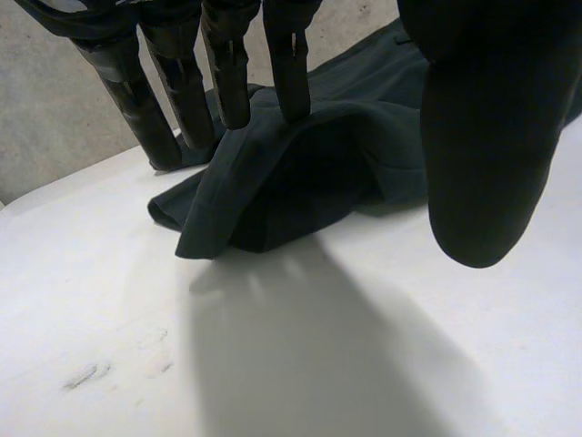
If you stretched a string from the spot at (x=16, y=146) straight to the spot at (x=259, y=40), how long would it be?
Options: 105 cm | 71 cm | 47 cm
47 cm

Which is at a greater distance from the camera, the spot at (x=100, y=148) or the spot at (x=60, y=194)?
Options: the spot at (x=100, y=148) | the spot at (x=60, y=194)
the spot at (x=100, y=148)

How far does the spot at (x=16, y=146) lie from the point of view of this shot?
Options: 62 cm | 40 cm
62 cm

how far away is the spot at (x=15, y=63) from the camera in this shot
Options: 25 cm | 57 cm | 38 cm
57 cm

